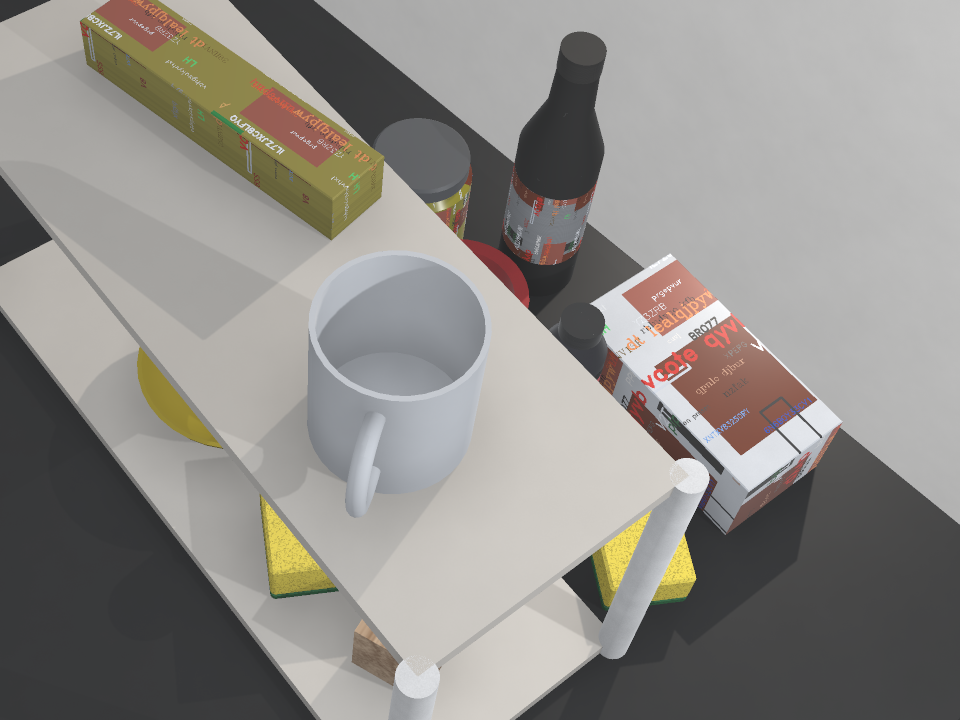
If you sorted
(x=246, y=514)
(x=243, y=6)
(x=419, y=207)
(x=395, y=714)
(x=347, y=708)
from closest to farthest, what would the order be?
(x=395, y=714) → (x=419, y=207) → (x=347, y=708) → (x=246, y=514) → (x=243, y=6)

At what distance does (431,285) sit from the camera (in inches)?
29.35

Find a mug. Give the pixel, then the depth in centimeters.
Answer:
[394, 351], 80.1 centimeters

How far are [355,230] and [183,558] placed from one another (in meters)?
0.27

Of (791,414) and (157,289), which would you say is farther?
(791,414)

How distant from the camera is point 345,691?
3.041 ft

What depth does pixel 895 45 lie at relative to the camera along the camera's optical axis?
116.9 centimetres

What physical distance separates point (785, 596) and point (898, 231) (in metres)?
0.42

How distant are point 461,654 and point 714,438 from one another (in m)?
0.22

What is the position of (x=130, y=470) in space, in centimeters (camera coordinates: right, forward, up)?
(-23.5, 99.5, -7.4)

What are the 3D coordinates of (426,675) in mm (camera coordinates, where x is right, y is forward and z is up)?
(-26, 708, -151)

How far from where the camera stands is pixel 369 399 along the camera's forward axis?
2.251ft

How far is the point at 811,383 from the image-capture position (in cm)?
149.4

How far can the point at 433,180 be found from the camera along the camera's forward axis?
1.05 metres

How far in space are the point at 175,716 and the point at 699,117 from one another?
0.76 m

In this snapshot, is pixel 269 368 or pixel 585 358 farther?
pixel 585 358

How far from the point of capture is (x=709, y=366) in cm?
102.6

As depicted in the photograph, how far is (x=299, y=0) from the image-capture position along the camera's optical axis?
126.9cm
